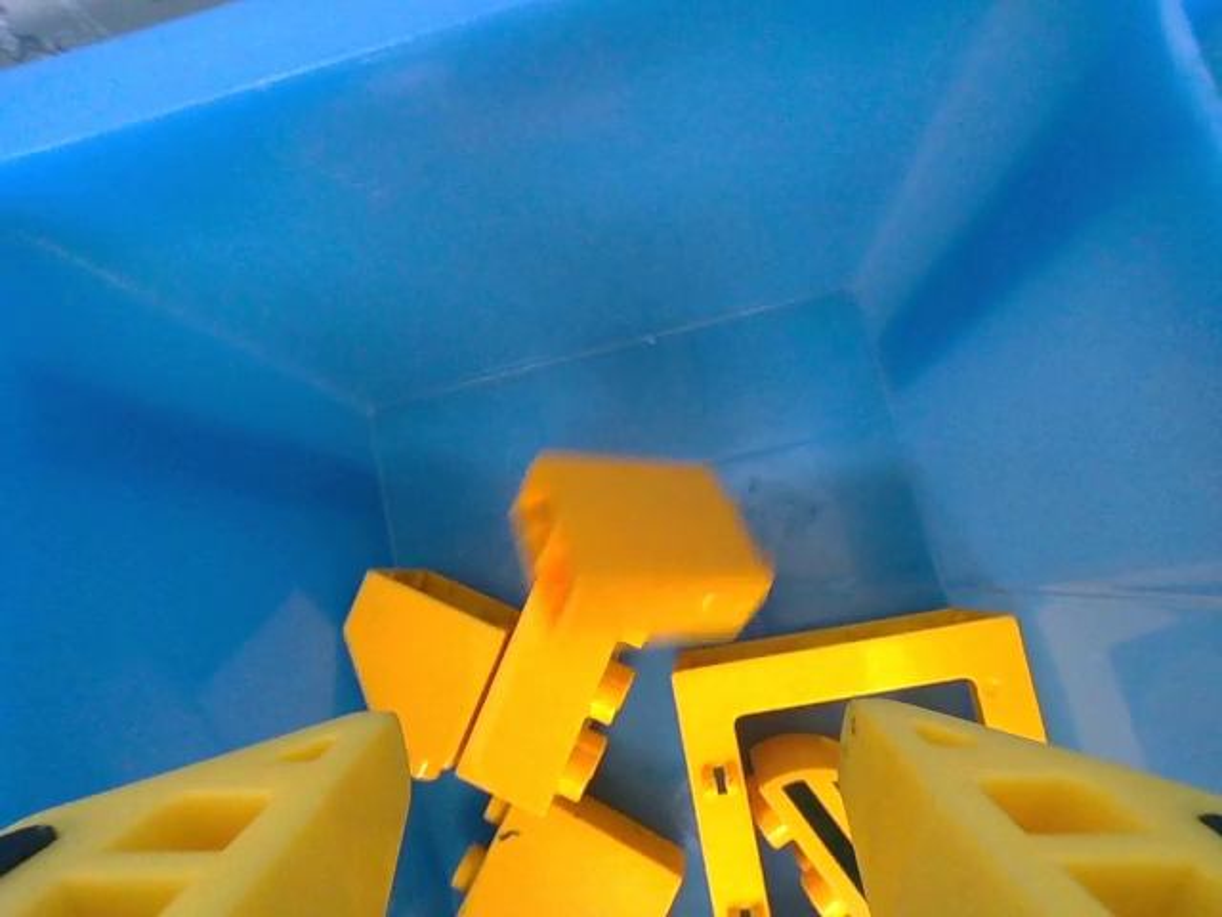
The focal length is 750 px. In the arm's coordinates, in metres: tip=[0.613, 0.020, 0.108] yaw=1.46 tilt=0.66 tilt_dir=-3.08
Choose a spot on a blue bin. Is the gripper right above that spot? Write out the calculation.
Blue bin: pixel (881, 258)
Spot straight below the gripper: (665, 685)
Offset right in the picture ≈ 0.048 m
Offset up in the picture ≈ 0.085 m
Picture right, in the arm's axes = (cos(yaw), sin(yaw)) = (cos(1.46), sin(1.46)) = (0.111, 0.994)
Picture up, in the arm's axes = (-sin(yaw), cos(yaw)) = (-0.994, 0.111)
Move = offset right × picture right + offset up × picture up = 0.048 × (0.111, 0.994) + 0.085 × (-0.994, 0.111) = (-0.079, 0.057) m
Goal = tip + move = (0.613, 0.020) + (-0.079, 0.057) = (0.534, 0.077) m
Length of the move = √((-0.079)² + 0.057²) = 0.097 m
Lined up (within 0.02 m)? 0.097 ≥ 0.02, so no
